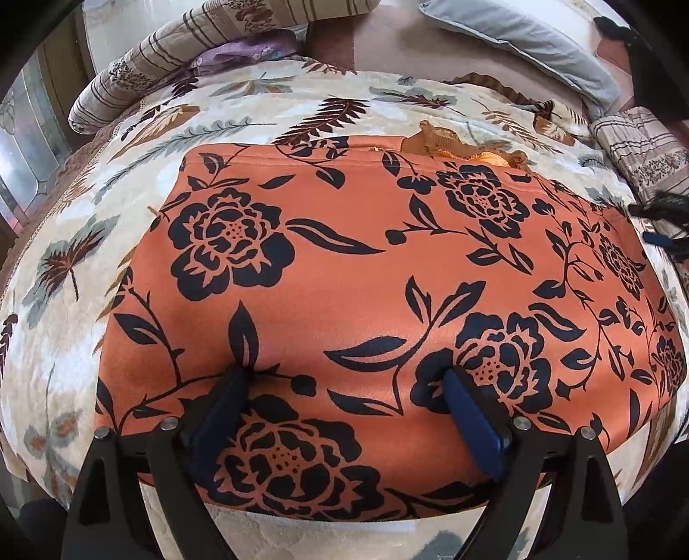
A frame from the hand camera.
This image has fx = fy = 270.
Is the spot at (271, 416) located more distant from the camera compared to the spot at (223, 222)?
no
Is the spot at (296, 444) located more distant from the camera compared to the spot at (528, 128)?
no
What depth does the camera see the spot at (312, 430) at? Tell me briefly.
Looks like 9.6 centimetres.
In this picture, how far from the camera is the spot at (295, 320)? Tell me briefly.
10.8 centimetres, roughly.
How far are the spot at (223, 222) and the spot at (296, 444) from each other? Tell me briefly.
roughly 11.6 centimetres
I want to know how far the spot at (312, 430) is from the spot at (436, 427). Answer in a sentence.
I get 5.1 centimetres.
Estimate the distance between the camera and the spot at (436, 427). Tell me briefly.
Close to 9.6 centimetres.
